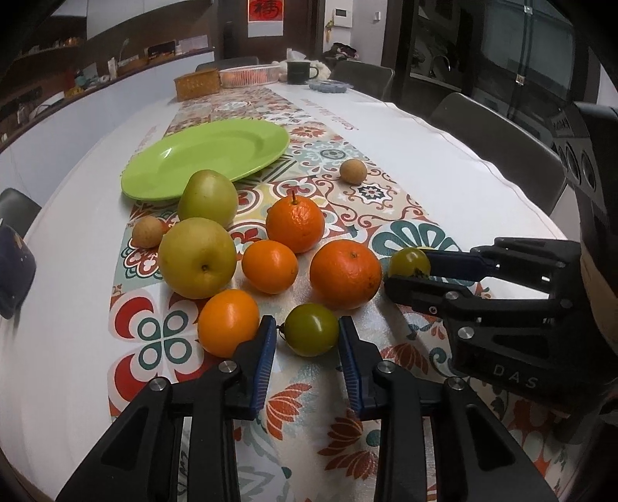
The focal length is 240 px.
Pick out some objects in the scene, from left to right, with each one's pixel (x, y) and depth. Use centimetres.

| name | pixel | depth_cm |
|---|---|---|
| yellow-green apple | [197, 256] | 11.7 |
| brown wicker basket | [199, 83] | 58.8 |
| yellow-green apple | [209, 194] | 15.1 |
| green plate | [236, 149] | 27.2 |
| clear plastic container | [240, 77] | 64.8 |
| black mug | [298, 72] | 65.7 |
| clear plastic container | [326, 86] | 57.2 |
| black chair | [376, 81] | 60.5 |

